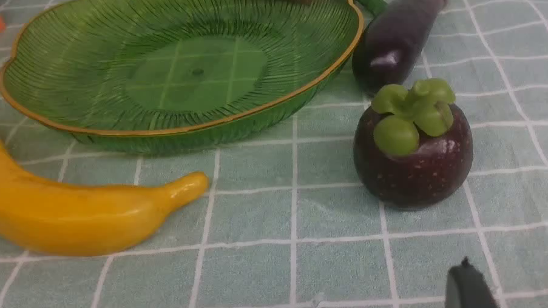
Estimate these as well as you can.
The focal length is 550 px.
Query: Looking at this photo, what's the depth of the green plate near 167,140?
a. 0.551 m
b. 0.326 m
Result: b.
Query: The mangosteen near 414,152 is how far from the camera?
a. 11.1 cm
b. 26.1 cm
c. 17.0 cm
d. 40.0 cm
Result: b.
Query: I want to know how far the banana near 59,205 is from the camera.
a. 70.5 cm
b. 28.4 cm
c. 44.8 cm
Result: b.
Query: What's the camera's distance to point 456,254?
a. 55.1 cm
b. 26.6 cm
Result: b.
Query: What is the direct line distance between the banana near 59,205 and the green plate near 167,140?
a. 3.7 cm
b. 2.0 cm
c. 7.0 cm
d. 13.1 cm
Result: c.
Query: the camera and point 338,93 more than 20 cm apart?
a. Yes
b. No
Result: a.
